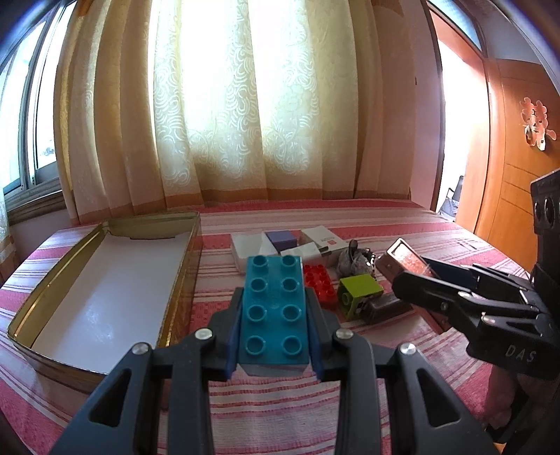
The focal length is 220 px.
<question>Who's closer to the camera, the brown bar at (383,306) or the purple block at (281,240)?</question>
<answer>the brown bar</answer>
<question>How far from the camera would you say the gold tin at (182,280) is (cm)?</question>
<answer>18.2 cm</answer>
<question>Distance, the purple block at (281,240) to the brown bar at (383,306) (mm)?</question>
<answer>175 mm</answer>
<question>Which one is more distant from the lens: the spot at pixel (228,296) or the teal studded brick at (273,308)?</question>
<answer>the spot at pixel (228,296)</answer>
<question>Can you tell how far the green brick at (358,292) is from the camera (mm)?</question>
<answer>190 mm</answer>
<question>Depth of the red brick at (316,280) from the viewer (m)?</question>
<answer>0.228 m</answer>
